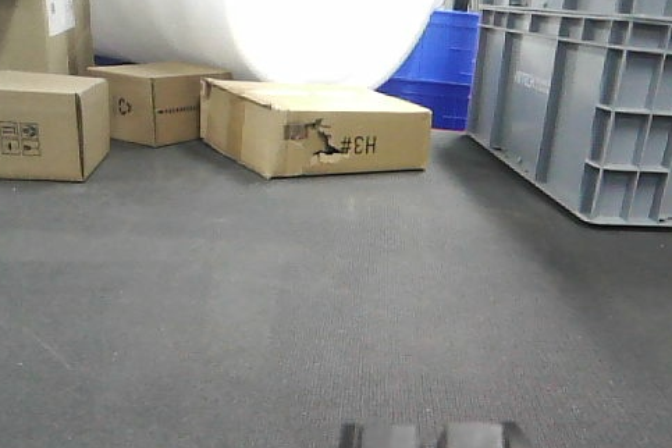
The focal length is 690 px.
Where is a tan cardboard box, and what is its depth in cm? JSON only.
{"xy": [278, 128], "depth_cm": 83.2}
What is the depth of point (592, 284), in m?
0.624
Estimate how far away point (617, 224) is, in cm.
77.2
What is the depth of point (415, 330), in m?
0.505
